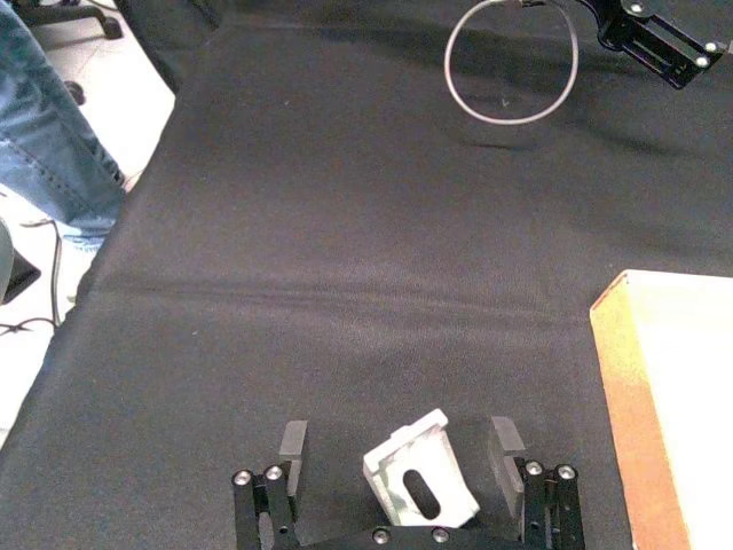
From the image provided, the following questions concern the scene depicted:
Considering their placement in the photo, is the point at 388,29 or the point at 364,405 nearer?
the point at 364,405

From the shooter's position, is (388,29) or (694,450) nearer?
(694,450)

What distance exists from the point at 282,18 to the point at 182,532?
15.27 inches

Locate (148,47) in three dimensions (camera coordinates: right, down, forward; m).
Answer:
(-0.427, -0.450, 0.880)

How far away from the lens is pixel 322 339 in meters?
0.236

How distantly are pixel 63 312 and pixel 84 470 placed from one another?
93.6 cm

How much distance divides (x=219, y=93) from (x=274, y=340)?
0.683 feet

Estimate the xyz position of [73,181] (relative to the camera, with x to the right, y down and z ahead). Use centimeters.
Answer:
(-56.1, -18.2, 86.1)

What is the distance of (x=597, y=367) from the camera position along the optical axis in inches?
9.16

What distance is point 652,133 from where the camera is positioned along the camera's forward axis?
1.085 ft

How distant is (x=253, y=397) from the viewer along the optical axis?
8.61 inches

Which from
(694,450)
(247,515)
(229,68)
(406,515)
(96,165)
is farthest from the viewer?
(96,165)

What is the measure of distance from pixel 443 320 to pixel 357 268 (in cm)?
5.7

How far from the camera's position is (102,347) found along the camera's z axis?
0.752 ft

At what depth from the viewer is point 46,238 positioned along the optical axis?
1079mm

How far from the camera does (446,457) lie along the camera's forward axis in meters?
0.189

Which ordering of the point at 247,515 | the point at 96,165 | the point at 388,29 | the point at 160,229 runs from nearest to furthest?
the point at 247,515
the point at 160,229
the point at 388,29
the point at 96,165

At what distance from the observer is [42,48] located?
153.3 cm

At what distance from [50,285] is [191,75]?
2.932ft

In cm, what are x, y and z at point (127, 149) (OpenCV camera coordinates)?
(-68.1, -36.3, 128.4)

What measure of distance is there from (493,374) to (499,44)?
291 millimetres

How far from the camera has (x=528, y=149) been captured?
31.6cm
